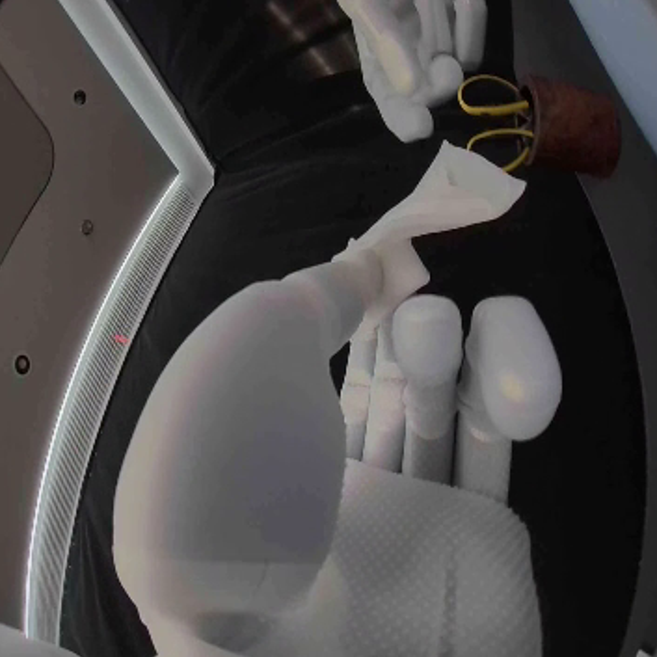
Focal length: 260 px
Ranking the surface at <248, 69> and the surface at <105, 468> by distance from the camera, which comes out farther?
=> the surface at <248, 69>
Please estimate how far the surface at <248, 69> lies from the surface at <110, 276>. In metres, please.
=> 1.095 m
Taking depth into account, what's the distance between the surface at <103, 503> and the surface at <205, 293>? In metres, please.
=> 0.925 m
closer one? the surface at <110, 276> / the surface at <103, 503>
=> the surface at <103, 503>
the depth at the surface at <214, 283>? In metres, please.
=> 0.969 m
